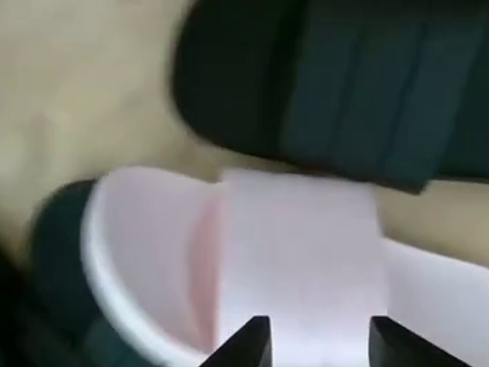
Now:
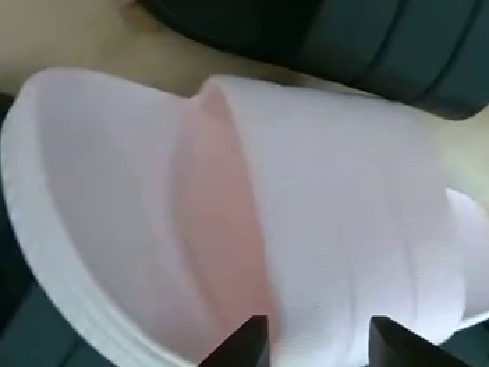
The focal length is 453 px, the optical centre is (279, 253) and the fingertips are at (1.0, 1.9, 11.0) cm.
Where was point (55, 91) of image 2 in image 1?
[124, 182]
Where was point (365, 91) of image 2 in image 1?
[337, 175]
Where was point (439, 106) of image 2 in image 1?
[397, 185]
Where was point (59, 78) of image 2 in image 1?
[127, 173]
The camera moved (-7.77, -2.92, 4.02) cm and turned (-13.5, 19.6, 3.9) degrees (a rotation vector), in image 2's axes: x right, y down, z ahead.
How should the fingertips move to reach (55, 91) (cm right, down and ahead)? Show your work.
In image 1: (124, 182)
Lens distortion: small
Corrected for the turn = (124, 182) rotated by (13.5, -19.6, -3.9) degrees = (-114, 56)
Shift in x = -114 − 55 = -169 px
Pixels from centre = -114 − 279 = -393 px
Depth = (focal length × move right − pixels from centre × move ahead) ÷ shift = (453 × (-7.77) − (-393) × 4.02) ÷ (-169) = (-3519.81 − (-1579.86)) ÷ (-169) = -1939.95 ÷ (-169) = 11.5 cm
Right of the camera = (x − centre x) × depth ÷ focal length = (55 − 279) × 11.5 ÷ 453 = -5.7 cm
Down from the camera = (y − centre y) × depth ÷ focal length = (91 − 253) × 11.5 ÷ 453 = -4.1 cm
Offset = (right, down, depth) − fingertips = (-5.7, -4.1, 11.5) − (1.0, 1.9, 11.0) = (-6.7, -6.0, 0.5) cm
Is that point where the fingertips would close? no
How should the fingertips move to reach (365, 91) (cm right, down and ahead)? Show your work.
In image 1: (337, 175)
Lens distortion: small
Corrected for the turn = (337, 175) rotated by (13.5, -19.6, -3.9) degrees = (168, 56)
Shift in x = 168 − 365 = -197 px
Pixels from centre = 168 − 279 = -111 px
Depth = (focal length × move right − pixels from centre × move ahead) ÷ shift = (453 × (-7.77) − (-111) × 4.02) ÷ (-197) = (-3519.81 − (-446.22)) ÷ (-197) = -3073.59 ÷ (-197) = 15.6 cm
Right of the camera = (x − centre x) × depth ÷ focal length = (365 − 279) × 15.6 ÷ 453 = 3.0 cm
Down from the camera = (y − centre y) × depth ÷ focal length = (91 − 253) × 15.6 ÷ 453 = -5.6 cm
Offset = (right, down, depth) − fingertips = (3.0, -5.6, 15.6) − (1.0, 1.9, 11.0) = (2.0, -7.5, 4.6) cm
Is that point where the fingertips would close? no
